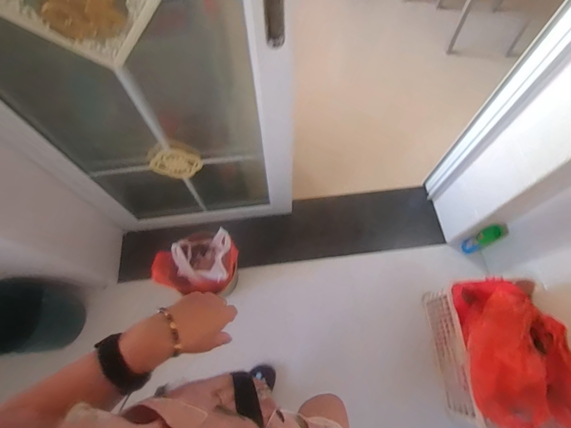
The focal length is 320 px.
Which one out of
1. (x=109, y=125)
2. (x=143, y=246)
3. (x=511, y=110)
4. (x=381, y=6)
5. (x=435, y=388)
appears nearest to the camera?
(x=511, y=110)

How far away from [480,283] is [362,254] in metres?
0.497

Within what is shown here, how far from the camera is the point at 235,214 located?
1426mm

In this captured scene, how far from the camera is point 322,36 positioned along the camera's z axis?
235.8 centimetres

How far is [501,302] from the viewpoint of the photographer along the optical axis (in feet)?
3.277

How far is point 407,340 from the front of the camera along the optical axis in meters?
1.378

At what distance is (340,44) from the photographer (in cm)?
231.8

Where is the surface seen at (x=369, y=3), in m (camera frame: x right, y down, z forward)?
(0.554, -1.381, 2.120)

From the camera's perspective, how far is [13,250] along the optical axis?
116.5 centimetres

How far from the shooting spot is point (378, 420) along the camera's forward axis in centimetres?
134.9

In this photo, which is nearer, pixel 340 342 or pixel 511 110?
pixel 511 110

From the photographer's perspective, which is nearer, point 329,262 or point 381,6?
point 329,262

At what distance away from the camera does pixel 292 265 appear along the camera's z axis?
143.4 centimetres

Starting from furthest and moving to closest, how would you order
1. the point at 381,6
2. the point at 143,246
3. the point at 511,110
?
the point at 381,6 → the point at 143,246 → the point at 511,110

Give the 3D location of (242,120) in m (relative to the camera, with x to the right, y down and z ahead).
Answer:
(-0.173, -0.378, 1.302)

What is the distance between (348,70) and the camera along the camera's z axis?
238.9 cm

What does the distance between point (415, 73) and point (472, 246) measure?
1483mm

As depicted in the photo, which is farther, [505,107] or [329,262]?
[329,262]

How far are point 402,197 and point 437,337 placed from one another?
1.963 feet

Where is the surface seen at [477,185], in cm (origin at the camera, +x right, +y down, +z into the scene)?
(69.9, -10.3, 117.7)

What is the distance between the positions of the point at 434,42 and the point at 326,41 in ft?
2.396

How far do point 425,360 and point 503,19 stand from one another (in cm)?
189.6

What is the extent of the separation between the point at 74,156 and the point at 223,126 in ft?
1.751
